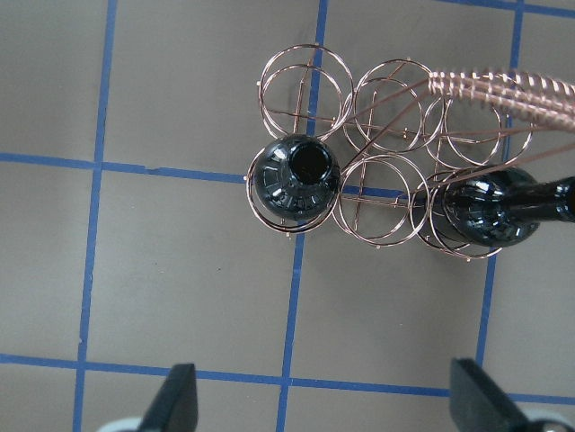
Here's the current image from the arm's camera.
Does the blue tape grid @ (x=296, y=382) fall short of being as far from the camera as the bottle @ (x=296, y=170)?
Answer: no
If the camera were focused on the bottle @ (x=296, y=170), would switching to the blue tape grid mean focusing farther away?
Answer: yes
If a gradient fades the image to black at its top edge, which of the bottle @ (x=296, y=170) or the blue tape grid would be dimmed more?
Answer: the bottle
